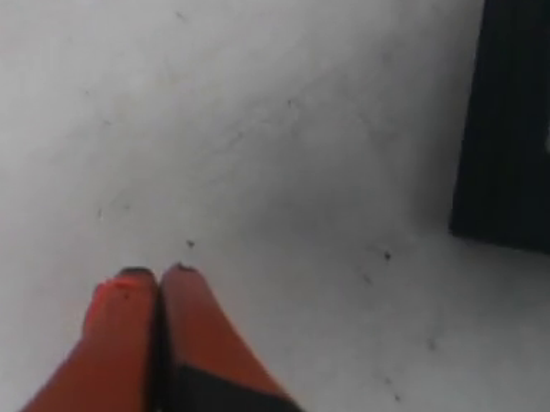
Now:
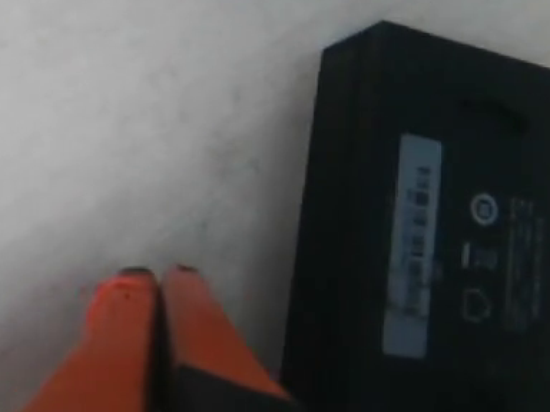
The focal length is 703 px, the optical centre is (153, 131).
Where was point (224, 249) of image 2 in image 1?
[406, 76]
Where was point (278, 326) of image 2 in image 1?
[453, 140]
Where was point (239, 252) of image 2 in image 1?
[420, 78]
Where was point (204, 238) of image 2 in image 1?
[388, 66]
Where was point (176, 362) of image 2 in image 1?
on the gripper
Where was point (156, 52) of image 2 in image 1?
out of view
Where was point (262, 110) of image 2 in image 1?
out of view
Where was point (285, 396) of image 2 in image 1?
on the gripper
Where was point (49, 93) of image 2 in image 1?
out of view
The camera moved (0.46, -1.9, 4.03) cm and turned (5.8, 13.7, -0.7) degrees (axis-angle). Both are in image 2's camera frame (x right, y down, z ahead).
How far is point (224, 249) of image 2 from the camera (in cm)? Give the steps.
In image 1: (406, 76)
Lens distortion: small
Without the rotation = (406, 76) rotated by (-5.8, -13.7, 0.7) degrees = (228, 151)
Disparity in y = 151 - 249 = -98 px
Pixels from centre = 151 - 131 = 20 px
Depth = (focal length * move down - pixels from centre * move ahead) / disparity = (703 * (-1.9) - 20 * 4.03) / (-98) = (-1335.7 - 80.6) / (-98) = -1416.3 / (-98) = 14.5 cm
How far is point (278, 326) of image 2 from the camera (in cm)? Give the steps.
In image 1: (453, 140)
Lens distortion: small
Without the rotation = (453, 140) rotated by (-5.8, -13.7, 0.7) degrees = (270, 211)
Disparity in y = 211 - 326 = -115 px
Pixels from centre = 211 - 131 = 80 px
Depth = (focal length * move down - pixels from centre * move ahead) / disparity = (703 * (-1.9) - 80 * 4.03) / (-115) = (-1335.7 - 322.4) / (-115) = -1658.1 / (-115) = 14.4 cm
